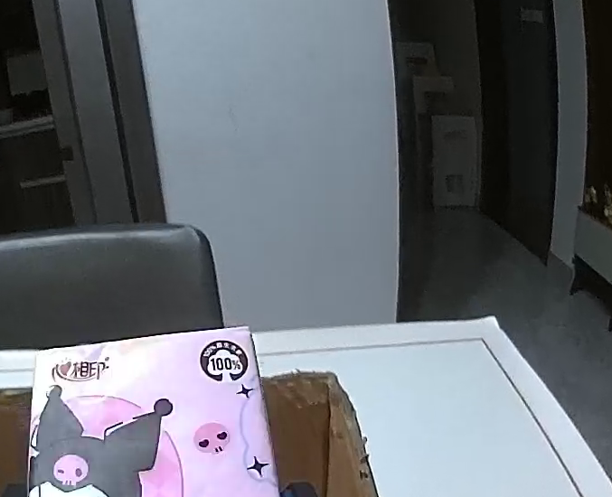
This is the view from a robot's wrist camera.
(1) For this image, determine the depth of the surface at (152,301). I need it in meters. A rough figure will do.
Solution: About 0.59 meters
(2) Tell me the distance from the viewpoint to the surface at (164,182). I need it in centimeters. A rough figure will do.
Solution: About 134 centimeters
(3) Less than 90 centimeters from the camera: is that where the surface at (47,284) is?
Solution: Yep
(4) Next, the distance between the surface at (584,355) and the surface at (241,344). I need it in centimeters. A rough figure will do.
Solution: About 211 centimeters
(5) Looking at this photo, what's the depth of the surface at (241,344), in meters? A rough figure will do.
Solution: About 0.13 meters
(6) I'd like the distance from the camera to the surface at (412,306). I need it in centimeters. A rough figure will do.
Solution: About 231 centimeters
